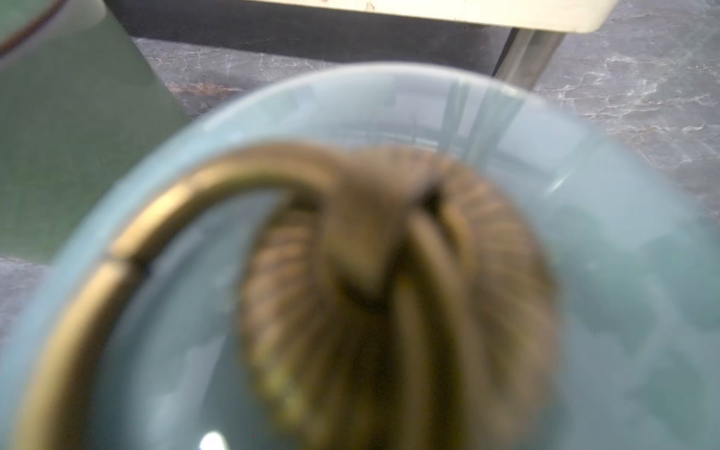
Where along the depth axis is point (102, 78), counting from the camera?
Answer:
71 millimeters
Which is nearer in depth, point (240, 81) or point (512, 376)?
Answer:
point (512, 376)
What distance is point (123, 80) from the camera at?
Answer:
78 millimeters
